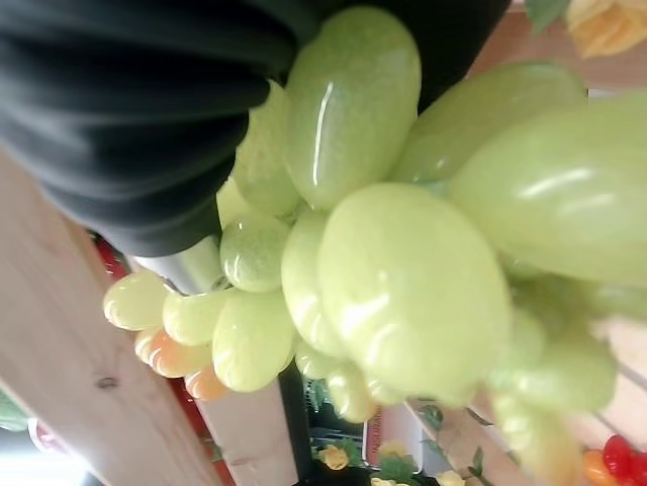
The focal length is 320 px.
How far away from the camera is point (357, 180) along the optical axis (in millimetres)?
79

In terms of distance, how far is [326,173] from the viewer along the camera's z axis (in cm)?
7.9

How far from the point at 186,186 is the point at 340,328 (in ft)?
0.143

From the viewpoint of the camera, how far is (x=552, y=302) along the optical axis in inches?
3.42

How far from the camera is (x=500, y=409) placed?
10.1 centimetres

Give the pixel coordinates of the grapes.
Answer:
(404, 262)

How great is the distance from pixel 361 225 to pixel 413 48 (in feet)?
0.135

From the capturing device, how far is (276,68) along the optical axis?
0.061 m

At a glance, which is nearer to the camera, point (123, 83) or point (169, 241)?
point (123, 83)

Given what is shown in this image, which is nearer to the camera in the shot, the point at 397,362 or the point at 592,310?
the point at 397,362

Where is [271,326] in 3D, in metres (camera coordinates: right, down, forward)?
(-0.012, 0.023, 0.108)

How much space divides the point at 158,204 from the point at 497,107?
80 mm

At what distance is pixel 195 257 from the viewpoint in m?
0.091

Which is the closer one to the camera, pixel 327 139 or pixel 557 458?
pixel 327 139

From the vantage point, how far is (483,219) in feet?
0.203

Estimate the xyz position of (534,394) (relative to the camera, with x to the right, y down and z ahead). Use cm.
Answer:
(6.5, 3.9, 9.3)

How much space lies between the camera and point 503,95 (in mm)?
76

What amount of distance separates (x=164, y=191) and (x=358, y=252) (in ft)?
0.134
